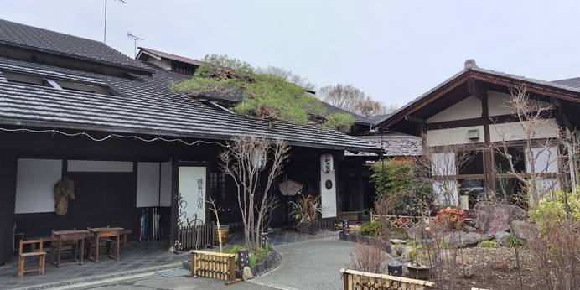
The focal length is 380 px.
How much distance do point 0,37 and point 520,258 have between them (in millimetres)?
13679

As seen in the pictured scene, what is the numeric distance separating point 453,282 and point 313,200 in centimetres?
771

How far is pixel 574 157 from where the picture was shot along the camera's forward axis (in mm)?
8414

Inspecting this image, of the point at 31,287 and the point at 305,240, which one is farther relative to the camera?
the point at 305,240

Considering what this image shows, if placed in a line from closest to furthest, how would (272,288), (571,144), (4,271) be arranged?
(272,288) → (4,271) → (571,144)

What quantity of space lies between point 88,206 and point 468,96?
1073cm

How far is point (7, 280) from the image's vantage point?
6.60 m

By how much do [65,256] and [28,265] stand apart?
931 mm

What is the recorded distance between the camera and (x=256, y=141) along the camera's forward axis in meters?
8.95

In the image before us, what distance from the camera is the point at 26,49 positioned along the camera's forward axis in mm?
10602

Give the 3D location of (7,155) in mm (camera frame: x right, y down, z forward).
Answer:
(-5994, 222, 8109)

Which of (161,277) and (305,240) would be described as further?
(305,240)

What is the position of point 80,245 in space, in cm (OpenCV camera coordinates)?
(-434, 210, 794)

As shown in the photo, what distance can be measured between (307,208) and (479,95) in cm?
601

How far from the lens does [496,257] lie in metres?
6.81

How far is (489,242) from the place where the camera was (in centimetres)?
793

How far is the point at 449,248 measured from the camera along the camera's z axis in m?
5.84

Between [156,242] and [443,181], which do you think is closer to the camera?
[443,181]

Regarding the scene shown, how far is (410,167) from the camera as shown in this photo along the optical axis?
12.4m

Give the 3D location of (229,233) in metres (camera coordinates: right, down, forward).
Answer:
(-1.90, 2.77, 11.97)

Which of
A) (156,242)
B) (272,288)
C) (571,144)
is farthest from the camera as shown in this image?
(156,242)

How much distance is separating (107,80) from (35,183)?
3542mm

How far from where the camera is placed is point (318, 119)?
573 inches
